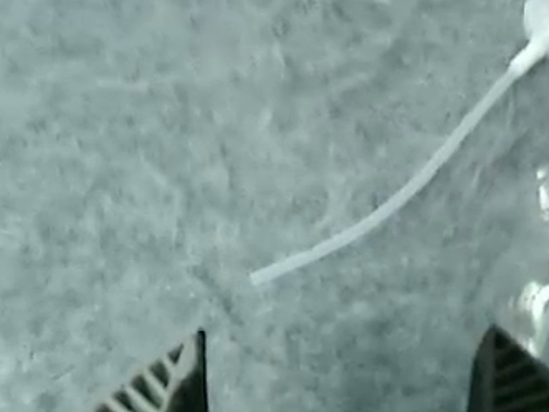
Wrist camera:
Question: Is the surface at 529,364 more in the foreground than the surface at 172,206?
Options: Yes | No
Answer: Yes

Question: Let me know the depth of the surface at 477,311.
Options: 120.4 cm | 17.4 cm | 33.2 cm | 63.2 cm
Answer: 17.4 cm

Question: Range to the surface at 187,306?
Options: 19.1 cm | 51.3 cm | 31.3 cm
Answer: 19.1 cm

